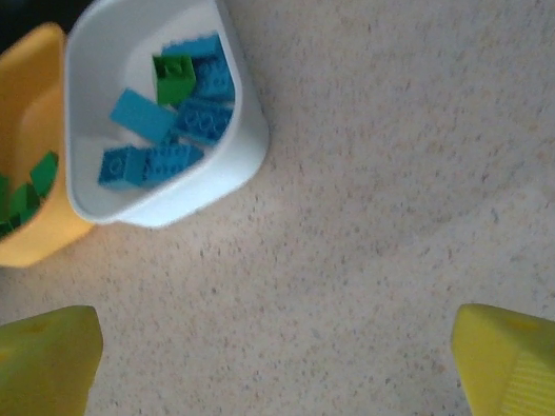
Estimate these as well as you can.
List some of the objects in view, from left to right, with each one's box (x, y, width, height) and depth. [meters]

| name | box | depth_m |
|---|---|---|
| green toy brick | [8, 182, 32, 35] | 0.397 |
| green toy brick | [29, 152, 29, 46] | 0.392 |
| blue toy brick | [98, 145, 49, 45] | 0.332 |
| blue toy brick | [110, 88, 67, 56] | 0.351 |
| blue toy brick | [142, 144, 61, 42] | 0.342 |
| green toy brick | [153, 56, 44, 49] | 0.352 |
| blue toy brick | [161, 34, 62, 24] | 0.350 |
| blue toy brick | [173, 98, 60, 47] | 0.333 |
| blue toy brick | [192, 58, 43, 43] | 0.345 |

